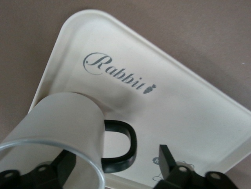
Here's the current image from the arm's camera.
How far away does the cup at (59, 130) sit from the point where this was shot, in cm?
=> 11.1 cm from the camera.
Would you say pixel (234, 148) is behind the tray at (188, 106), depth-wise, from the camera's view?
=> yep
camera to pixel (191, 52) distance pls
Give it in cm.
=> The depth is 16.8 cm.
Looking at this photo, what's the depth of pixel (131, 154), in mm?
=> That's 137 mm.
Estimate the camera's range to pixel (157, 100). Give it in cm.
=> Approximately 19.0 cm.
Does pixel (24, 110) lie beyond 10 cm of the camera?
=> yep
